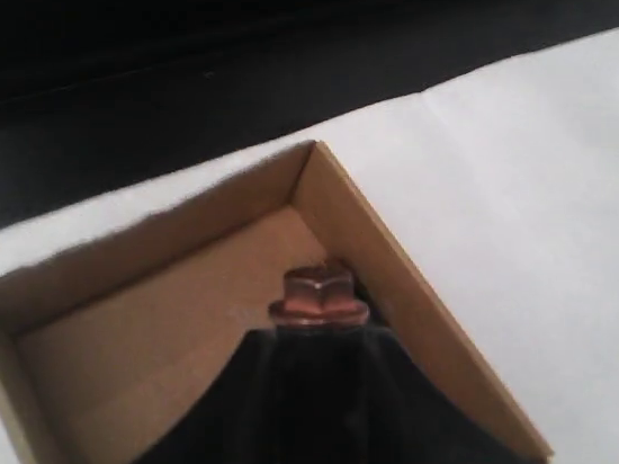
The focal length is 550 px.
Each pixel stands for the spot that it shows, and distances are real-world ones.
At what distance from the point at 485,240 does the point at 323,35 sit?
0.22 m

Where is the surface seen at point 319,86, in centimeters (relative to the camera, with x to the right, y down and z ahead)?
(0.8, -11.5, 43.4)

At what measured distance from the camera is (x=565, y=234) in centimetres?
40.7

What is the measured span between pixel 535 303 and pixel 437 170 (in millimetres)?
116

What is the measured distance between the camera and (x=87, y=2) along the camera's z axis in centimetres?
36.8

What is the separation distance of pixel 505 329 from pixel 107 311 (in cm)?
23.4

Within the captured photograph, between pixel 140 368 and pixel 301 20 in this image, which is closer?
pixel 140 368

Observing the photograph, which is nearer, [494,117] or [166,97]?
[166,97]

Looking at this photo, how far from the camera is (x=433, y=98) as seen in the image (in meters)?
0.46

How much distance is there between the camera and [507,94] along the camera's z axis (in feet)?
1.59

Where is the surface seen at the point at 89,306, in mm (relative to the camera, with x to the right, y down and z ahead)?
(-114, 39, 293)

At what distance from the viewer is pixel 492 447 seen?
0.07 meters

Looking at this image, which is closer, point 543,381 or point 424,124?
point 543,381

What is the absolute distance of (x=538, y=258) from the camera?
1.274 feet

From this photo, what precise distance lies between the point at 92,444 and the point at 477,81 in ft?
1.33

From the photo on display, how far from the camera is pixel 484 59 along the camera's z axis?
1.646 feet

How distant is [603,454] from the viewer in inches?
12.50

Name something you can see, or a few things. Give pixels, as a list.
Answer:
- sleeved bolt [315,299]
- cardboard box [409,292]
